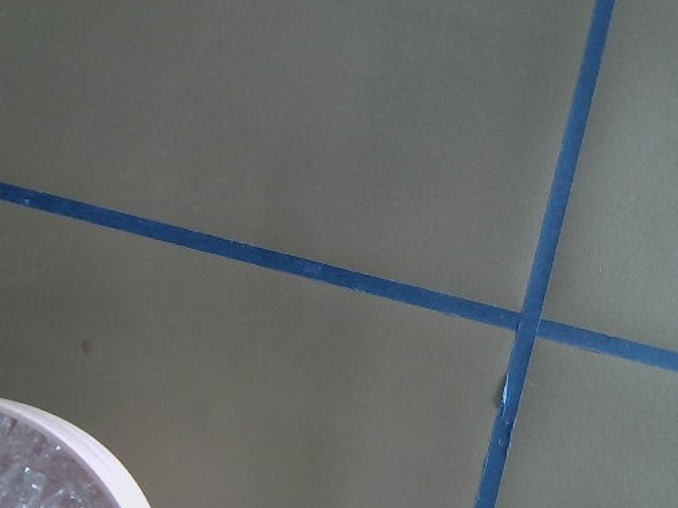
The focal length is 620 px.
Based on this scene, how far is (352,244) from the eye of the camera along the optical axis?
13.70 inches

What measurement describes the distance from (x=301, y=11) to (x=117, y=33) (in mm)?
108

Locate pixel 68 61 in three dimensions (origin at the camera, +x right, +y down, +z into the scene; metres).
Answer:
(-0.158, -0.112, 0.364)

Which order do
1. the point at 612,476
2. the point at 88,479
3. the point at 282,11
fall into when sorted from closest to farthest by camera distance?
1. the point at 88,479
2. the point at 612,476
3. the point at 282,11

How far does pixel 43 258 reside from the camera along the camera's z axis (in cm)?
35.1

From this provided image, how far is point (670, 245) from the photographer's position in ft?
1.13

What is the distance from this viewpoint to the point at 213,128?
0.36m

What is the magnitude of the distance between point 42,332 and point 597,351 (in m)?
0.31

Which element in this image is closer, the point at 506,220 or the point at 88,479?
the point at 88,479

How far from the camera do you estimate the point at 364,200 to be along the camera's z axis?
0.35m

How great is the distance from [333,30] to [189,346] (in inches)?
7.80

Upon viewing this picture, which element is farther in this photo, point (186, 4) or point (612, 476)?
point (186, 4)

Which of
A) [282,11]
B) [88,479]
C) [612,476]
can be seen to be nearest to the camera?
[88,479]

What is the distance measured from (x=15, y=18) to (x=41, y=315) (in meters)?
0.18

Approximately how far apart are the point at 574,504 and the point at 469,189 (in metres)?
0.18

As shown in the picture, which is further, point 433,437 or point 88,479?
point 433,437

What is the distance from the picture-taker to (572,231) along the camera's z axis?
346 mm

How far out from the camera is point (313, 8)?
36.4 centimetres

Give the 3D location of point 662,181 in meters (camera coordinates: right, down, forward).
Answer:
(0.178, -0.040, 0.348)

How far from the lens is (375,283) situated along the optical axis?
34.5cm

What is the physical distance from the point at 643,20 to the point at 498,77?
0.09 meters

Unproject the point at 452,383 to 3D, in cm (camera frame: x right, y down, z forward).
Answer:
(6.1, 7.0, 33.8)

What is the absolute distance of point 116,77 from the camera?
0.36 meters
